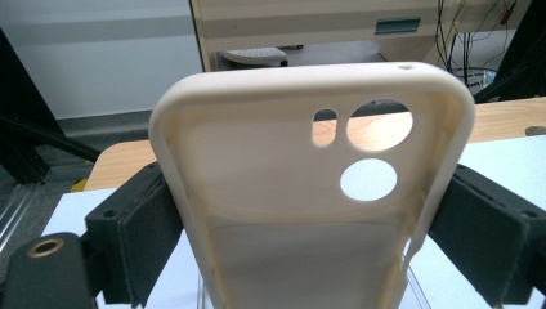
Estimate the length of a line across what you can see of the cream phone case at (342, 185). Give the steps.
Real span ~ 7.9 cm
Endpoints: (169, 185), (446, 185)
Span in pixels = 446 - 169 = 277 px
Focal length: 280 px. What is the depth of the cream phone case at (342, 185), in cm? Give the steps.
Distance = focal length * real span / span in pixels = 280 * 7.9 / 277 = 8.0 cm
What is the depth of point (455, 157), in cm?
7.4
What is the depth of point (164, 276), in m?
0.216
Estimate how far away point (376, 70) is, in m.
0.064
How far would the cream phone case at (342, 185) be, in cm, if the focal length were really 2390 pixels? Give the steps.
Distance = focal length * real span / span in pixels = 2390 * 7.9 / 277 = 68.2 cm
